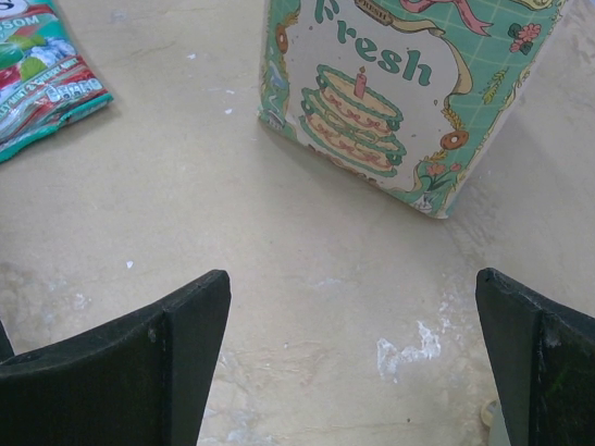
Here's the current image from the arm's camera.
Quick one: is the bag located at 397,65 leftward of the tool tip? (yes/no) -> no
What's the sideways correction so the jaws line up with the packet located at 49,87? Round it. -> 0.26 metres to the left
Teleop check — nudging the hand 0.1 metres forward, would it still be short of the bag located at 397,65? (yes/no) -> yes
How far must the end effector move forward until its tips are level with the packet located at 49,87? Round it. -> 0.24 metres
